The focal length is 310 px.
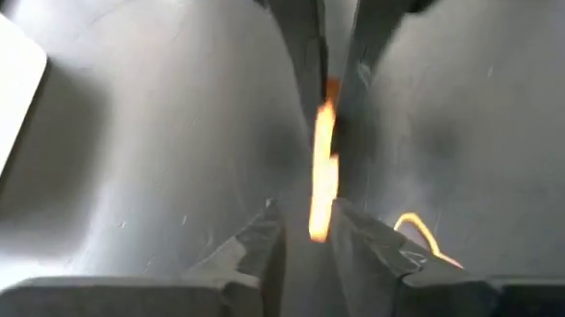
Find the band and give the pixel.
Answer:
(323, 164)

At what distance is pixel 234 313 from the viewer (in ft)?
0.119

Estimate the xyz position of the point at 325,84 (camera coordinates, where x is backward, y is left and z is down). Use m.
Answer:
(-0.124, -0.017, -0.030)

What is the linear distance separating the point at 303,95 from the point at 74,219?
0.677 ft

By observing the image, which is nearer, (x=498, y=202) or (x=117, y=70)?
(x=498, y=202)

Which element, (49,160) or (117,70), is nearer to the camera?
(49,160)

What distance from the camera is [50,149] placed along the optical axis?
0.259 meters

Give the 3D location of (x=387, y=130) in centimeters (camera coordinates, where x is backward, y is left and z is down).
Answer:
(-20.2, -6.8, -1.8)

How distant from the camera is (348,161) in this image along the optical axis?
20.1cm

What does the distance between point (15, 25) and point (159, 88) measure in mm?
223

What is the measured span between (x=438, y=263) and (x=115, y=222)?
21.9 centimetres

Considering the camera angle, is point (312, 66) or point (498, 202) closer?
point (312, 66)

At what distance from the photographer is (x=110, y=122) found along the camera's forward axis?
0.840ft

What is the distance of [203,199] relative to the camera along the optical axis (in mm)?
213

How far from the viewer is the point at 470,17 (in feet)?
0.720

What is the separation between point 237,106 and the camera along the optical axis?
235mm

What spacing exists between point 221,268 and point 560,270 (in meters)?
0.182

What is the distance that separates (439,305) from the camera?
43mm
